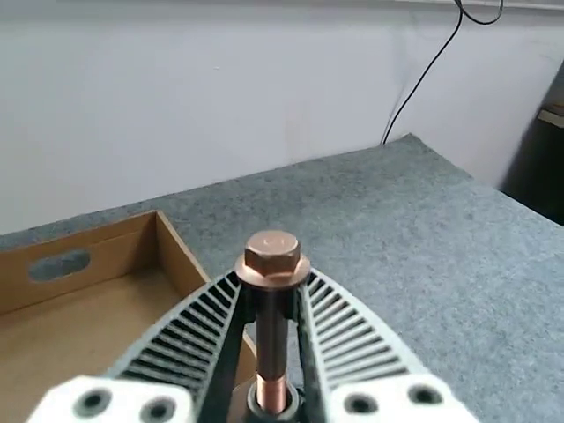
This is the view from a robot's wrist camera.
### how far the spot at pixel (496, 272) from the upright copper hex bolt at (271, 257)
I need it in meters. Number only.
0.449

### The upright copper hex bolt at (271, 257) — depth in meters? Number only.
0.105

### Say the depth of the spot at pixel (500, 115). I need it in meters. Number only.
0.941

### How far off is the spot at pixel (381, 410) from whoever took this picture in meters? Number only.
0.068

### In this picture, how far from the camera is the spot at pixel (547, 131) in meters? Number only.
1.160

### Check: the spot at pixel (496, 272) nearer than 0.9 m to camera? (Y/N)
Y

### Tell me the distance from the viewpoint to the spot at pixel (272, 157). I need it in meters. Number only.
0.592

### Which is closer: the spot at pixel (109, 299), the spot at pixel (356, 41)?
spot at pixel (109, 299)

